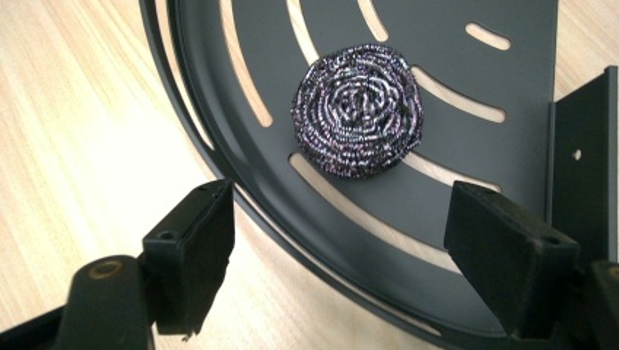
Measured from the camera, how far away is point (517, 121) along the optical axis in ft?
0.543

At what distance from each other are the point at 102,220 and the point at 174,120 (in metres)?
0.070

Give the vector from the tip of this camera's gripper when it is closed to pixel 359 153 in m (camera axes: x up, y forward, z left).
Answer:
(0.015, 0.020, -0.012)

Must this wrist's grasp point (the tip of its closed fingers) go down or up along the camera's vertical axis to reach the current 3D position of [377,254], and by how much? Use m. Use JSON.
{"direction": "down", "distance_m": 0.034}

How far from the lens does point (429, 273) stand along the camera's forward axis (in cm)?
15.9

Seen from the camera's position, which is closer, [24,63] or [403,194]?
[403,194]

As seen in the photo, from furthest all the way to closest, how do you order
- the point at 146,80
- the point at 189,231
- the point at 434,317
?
the point at 146,80
the point at 434,317
the point at 189,231

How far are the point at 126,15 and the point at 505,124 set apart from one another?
0.758ft

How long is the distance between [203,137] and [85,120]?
76mm

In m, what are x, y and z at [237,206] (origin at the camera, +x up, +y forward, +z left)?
(-0.017, 0.172, 0.039)

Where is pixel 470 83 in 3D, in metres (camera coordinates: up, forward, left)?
(0.049, 0.170, -0.087)

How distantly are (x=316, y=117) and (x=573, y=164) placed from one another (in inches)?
4.76

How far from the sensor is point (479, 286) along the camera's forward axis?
0.082m

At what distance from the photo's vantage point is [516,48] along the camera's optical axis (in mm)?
170

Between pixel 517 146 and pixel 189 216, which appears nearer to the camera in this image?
pixel 189 216

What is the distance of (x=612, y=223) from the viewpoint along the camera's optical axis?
0.401ft

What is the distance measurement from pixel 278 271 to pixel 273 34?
13.4cm

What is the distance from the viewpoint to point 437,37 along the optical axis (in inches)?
6.92

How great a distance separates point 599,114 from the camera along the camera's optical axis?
13.3 centimetres

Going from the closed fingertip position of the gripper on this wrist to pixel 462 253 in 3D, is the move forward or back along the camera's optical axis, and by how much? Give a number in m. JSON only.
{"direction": "back", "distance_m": 0.022}

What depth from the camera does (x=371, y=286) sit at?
16.0 centimetres

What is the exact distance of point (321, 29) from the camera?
0.183m

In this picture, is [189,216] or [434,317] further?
[434,317]

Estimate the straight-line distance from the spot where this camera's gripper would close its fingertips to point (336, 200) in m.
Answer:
0.057

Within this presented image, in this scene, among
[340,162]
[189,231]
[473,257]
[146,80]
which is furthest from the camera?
[146,80]

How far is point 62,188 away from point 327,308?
166 mm

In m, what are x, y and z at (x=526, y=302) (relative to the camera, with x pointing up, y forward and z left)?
(-0.027, 0.065, -0.045)
